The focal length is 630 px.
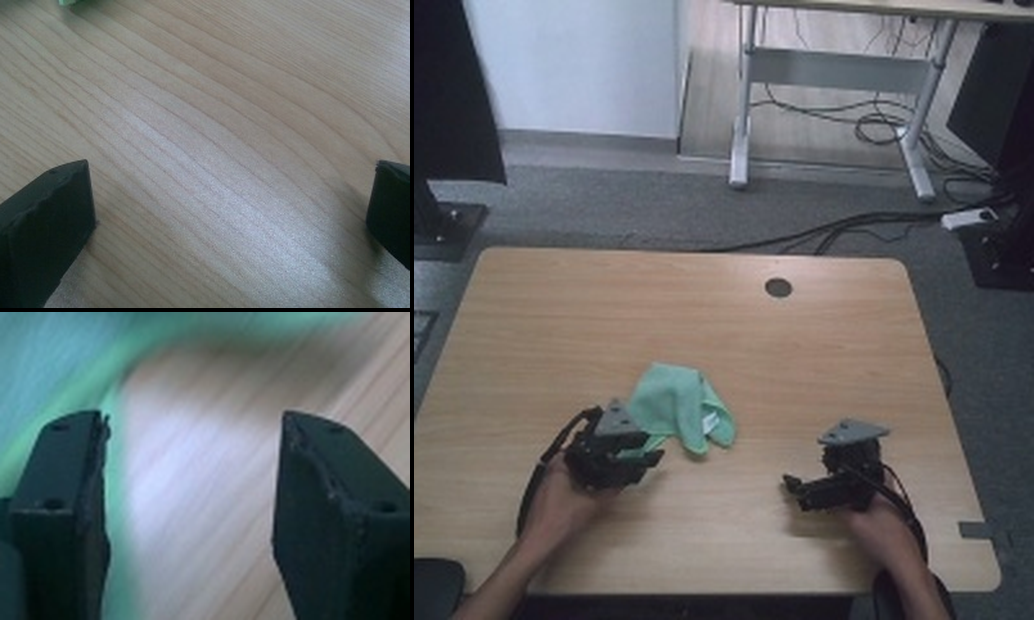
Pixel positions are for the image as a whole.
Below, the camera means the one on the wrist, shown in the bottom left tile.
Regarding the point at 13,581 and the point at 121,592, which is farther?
the point at 121,592

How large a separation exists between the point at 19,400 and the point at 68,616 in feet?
0.252

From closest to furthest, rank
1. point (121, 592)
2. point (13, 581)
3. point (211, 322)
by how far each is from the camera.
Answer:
point (13, 581)
point (121, 592)
point (211, 322)

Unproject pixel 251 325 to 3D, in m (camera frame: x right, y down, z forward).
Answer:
(0.011, -0.035, 0.159)

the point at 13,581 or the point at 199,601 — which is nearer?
the point at 13,581

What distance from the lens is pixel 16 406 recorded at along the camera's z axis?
0.465 feet

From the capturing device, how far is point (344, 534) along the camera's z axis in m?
0.079

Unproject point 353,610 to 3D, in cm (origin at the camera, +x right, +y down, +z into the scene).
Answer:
(1.8, 1.8, 8.0)

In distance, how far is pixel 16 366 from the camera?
0.480ft

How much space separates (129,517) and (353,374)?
0.066m

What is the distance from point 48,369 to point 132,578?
0.055 m

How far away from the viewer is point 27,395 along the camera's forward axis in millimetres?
144

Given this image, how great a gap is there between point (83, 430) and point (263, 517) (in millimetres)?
52

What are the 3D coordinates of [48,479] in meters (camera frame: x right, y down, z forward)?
(-0.021, 0.002, 0.084)

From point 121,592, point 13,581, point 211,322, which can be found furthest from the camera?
point 211,322

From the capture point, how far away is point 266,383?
0.501 feet

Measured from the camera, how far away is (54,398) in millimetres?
144

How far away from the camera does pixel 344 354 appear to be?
16.0 cm

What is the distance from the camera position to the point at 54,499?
0.258ft

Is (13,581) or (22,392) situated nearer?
(13,581)

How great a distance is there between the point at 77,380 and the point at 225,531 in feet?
0.163

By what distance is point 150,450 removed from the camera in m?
0.140

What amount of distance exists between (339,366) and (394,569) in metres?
0.088
